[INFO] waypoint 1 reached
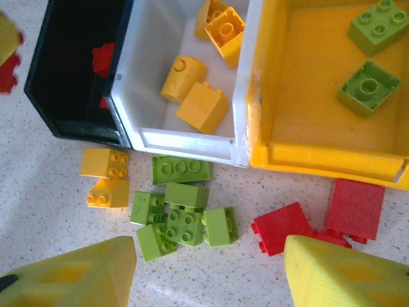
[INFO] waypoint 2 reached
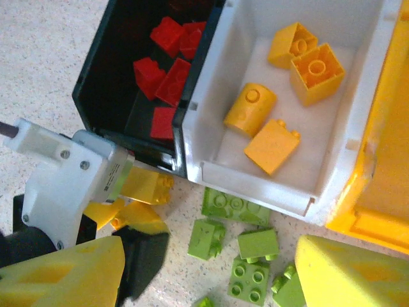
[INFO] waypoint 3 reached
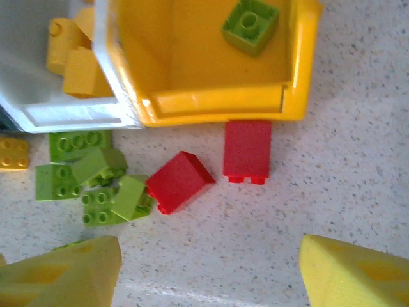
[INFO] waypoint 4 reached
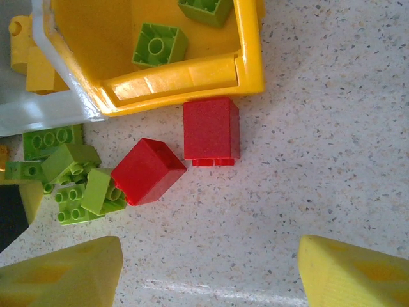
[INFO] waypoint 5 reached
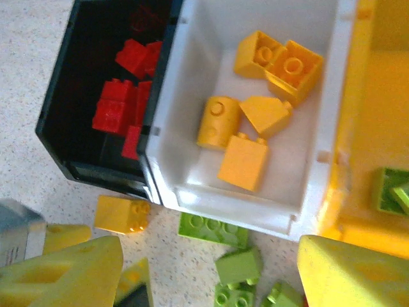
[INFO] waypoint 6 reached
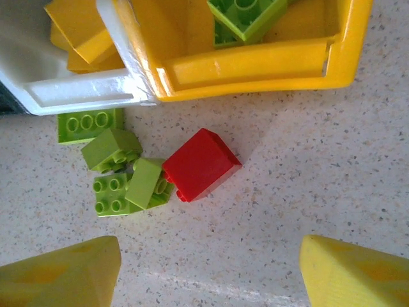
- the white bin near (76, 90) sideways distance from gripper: 3.8 inches to the left.
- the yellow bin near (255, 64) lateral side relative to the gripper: Right.
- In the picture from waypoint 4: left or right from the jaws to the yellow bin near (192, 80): Left.
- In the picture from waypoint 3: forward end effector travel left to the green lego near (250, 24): 5.9 inches.
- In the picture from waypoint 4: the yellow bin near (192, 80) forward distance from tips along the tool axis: 3.7 inches.
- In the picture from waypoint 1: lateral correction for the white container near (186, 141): Left.
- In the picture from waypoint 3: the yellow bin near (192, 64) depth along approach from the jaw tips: 6.5 inches.
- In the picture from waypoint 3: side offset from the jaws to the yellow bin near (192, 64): 0.6 inches to the left.
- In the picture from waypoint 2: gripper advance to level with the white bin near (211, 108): 5.3 inches.
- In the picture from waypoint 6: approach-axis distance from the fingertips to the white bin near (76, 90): 4.6 inches.
